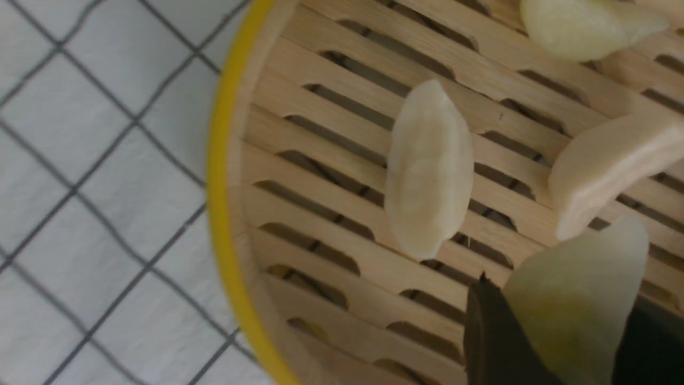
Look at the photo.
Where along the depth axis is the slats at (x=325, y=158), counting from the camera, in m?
approx. 0.193 meters
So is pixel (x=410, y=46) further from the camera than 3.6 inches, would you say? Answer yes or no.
yes
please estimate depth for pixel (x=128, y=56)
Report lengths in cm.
approx. 22.1 centimeters
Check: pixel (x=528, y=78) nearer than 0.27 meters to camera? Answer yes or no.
yes
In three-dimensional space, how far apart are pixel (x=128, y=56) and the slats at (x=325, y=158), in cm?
approx. 10.7 centimeters
